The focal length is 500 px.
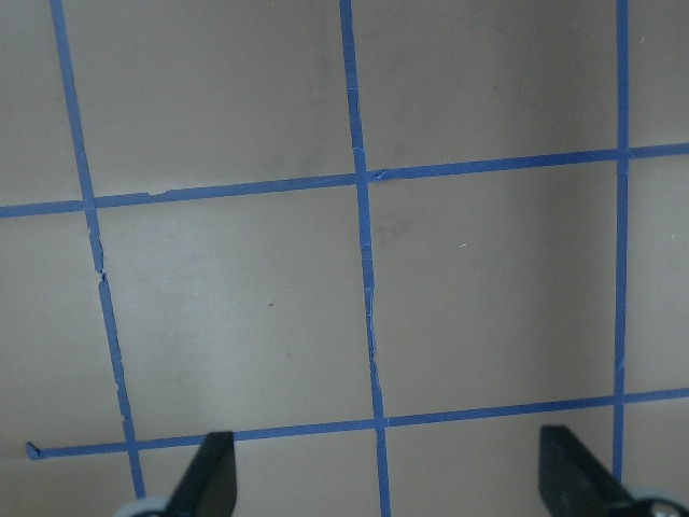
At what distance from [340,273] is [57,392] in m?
0.294

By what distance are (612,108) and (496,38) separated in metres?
0.122

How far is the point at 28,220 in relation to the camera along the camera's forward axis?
1.471 feet

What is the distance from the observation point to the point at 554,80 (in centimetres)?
44.1

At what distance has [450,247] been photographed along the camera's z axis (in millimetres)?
464

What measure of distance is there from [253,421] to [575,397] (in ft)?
1.041

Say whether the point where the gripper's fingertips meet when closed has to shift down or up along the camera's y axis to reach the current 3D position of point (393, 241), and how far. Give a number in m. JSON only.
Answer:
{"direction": "up", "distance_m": 0.075}

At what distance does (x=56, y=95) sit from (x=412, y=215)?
1.082 feet

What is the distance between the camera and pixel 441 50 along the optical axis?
0.434 m

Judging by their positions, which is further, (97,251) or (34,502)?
(34,502)

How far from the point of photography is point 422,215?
1.504ft

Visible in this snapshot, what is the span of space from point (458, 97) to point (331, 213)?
0.499 feet

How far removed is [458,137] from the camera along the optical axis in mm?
447

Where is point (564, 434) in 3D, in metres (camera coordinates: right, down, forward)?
(0.060, 0.048, 0.137)

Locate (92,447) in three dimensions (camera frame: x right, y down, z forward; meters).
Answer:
(-0.248, 0.183, 0.486)

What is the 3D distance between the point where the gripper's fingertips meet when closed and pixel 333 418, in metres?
0.343

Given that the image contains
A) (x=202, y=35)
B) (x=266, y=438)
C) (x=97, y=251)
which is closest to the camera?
(x=202, y=35)

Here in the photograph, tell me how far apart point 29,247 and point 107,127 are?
13.1cm

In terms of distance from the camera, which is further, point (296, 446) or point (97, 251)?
point (296, 446)

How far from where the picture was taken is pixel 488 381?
48.7 centimetres

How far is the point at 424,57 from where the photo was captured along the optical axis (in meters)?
0.435

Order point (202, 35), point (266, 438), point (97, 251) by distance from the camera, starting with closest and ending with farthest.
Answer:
1. point (202, 35)
2. point (97, 251)
3. point (266, 438)

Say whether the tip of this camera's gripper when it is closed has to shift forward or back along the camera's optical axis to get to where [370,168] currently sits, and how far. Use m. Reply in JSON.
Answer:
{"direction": "forward", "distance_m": 0.289}

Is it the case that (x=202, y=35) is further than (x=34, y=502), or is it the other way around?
(x=34, y=502)

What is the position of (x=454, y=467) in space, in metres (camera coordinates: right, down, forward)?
(0.109, 0.209, 0.502)

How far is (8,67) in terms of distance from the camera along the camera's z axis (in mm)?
427

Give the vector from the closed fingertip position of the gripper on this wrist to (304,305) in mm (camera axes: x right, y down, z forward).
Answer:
(-52, -16, 309)
